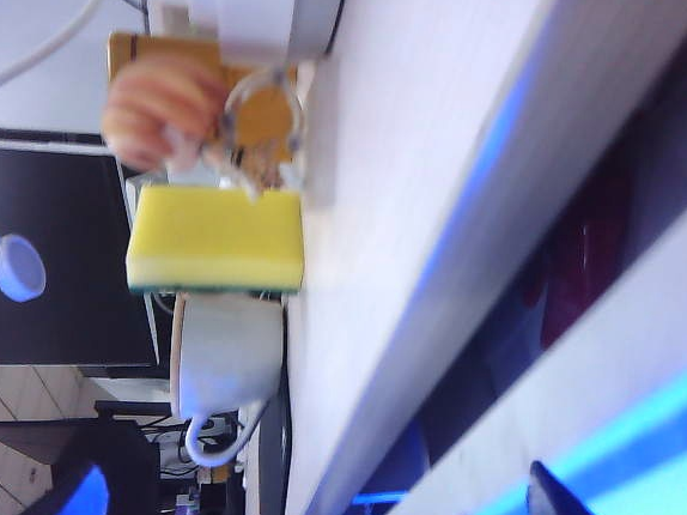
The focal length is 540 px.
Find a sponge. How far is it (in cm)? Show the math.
Position in the image: (198, 238)
Endpoints: (131, 238), (302, 238)
Span in the image = 302 - 131 = 171 px
Actual span: about 9.9 cm
Depth = focal length * actual span / span in the image = 540 * 9.9 / 171 = 31.3 cm
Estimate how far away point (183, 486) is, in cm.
160.2
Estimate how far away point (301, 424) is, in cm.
34.6
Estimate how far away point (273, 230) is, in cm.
33.8
